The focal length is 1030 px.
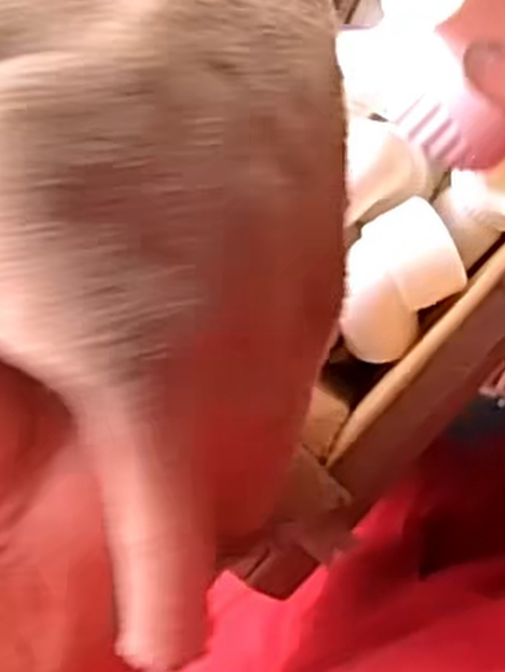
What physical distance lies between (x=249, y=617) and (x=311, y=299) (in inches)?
6.03

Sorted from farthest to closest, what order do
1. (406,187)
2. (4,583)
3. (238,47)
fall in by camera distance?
(406,187), (4,583), (238,47)

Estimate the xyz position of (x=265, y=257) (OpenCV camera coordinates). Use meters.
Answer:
(0.003, -0.018, 0.232)

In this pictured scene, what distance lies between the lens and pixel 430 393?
30.8 centimetres

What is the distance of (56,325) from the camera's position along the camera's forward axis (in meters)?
0.194

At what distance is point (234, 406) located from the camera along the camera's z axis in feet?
0.796

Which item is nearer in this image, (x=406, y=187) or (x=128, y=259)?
(x=128, y=259)

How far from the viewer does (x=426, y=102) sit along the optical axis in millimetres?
231

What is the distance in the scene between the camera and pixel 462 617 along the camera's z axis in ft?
0.963

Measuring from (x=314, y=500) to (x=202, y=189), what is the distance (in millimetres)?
119

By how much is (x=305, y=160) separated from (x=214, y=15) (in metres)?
0.039

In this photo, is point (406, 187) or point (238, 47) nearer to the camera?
point (238, 47)

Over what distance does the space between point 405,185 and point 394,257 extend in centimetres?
4.1

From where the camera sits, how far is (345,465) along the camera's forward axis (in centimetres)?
31.1

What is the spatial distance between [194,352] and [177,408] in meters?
0.012

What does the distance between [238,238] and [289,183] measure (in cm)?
2.1

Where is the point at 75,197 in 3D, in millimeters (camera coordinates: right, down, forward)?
(-32, -26, 192)

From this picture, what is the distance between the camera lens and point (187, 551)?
0.791 feet

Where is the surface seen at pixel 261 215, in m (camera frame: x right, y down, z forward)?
(0.002, -0.027, 0.227)

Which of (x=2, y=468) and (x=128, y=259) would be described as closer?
(x=128, y=259)

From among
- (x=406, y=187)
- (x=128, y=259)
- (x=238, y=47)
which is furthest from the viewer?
(x=406, y=187)

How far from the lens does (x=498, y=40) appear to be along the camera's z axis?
0.696 ft

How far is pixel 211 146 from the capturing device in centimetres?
21.4
